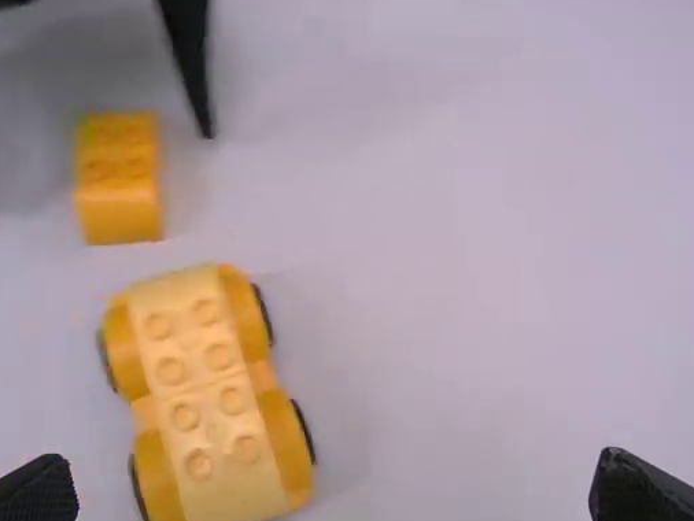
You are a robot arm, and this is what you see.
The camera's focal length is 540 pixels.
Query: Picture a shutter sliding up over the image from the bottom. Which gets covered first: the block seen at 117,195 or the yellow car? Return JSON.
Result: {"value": "the yellow car"}
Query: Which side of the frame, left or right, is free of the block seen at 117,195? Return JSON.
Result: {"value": "right"}
